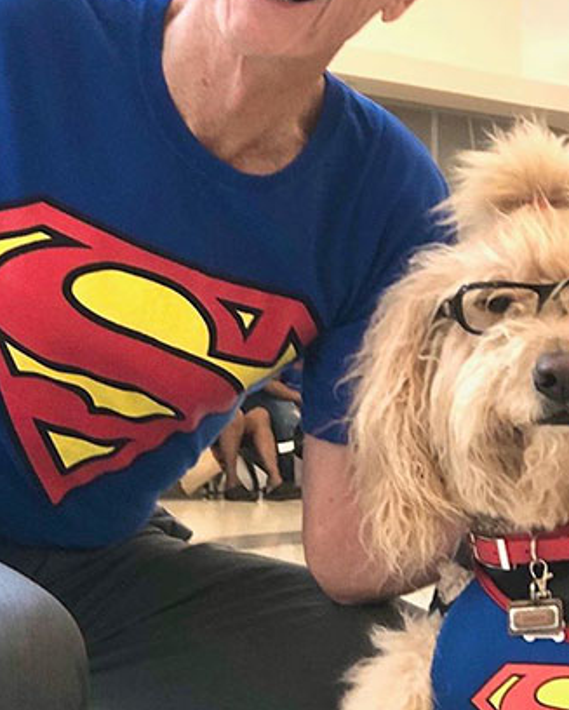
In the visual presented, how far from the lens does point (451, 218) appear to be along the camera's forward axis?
182 centimetres

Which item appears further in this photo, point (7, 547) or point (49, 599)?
point (7, 547)

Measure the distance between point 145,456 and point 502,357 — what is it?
0.50 meters

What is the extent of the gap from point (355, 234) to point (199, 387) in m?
0.23

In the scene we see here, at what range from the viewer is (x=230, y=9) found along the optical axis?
1.76 metres

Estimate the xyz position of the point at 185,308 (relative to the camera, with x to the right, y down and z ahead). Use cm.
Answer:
(-10, -5, 179)

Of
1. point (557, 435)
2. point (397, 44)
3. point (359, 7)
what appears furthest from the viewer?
point (397, 44)

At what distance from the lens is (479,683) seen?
1.53 m

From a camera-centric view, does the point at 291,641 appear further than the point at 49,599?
Yes

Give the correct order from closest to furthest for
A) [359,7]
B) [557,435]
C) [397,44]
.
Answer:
[557,435] → [359,7] → [397,44]

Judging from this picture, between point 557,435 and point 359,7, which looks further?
point 359,7

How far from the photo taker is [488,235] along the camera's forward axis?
5.45 feet

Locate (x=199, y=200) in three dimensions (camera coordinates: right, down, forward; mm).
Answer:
(-86, -154, 1787)

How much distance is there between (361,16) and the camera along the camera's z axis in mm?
1836

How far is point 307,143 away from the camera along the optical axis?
6.14ft

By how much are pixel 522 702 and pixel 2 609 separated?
0.46m

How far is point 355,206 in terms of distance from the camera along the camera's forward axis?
1888mm

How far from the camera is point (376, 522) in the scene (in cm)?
167

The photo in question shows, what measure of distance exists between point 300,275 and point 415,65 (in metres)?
11.0

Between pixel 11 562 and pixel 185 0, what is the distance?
627 mm

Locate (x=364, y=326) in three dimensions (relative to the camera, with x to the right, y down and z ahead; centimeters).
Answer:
(9, -3, 189)

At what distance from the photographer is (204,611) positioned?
190 cm

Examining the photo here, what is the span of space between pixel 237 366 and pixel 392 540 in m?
0.30
